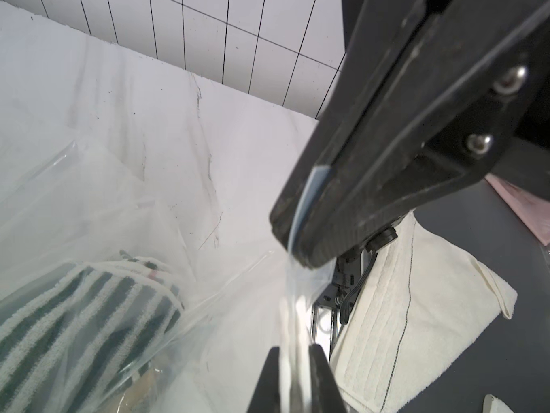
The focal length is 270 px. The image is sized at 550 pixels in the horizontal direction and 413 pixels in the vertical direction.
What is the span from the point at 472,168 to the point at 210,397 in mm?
323

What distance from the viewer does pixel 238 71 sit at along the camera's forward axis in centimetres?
55.5

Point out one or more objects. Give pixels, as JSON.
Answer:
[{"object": "white zip strip", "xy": [293, 316]}]

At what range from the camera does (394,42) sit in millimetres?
63

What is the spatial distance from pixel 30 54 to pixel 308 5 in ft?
1.491

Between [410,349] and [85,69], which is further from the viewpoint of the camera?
[85,69]

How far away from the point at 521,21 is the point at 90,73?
569 millimetres

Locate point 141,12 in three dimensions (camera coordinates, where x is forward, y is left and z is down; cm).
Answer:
(50.3, 24.4, -33.1)

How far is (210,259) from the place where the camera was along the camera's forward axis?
14.50 inches

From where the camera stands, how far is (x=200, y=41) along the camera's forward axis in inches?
20.59

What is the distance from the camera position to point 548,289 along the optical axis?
505 mm

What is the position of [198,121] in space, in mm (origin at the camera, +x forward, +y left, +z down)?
(472, 130, -136)

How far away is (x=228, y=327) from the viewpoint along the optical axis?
0.335m

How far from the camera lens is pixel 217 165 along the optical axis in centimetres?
44.1

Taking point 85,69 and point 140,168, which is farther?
point 85,69

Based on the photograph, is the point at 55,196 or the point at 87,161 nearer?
the point at 55,196

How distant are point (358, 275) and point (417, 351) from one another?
0.399 feet

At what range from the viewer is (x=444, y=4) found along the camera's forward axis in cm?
6.2
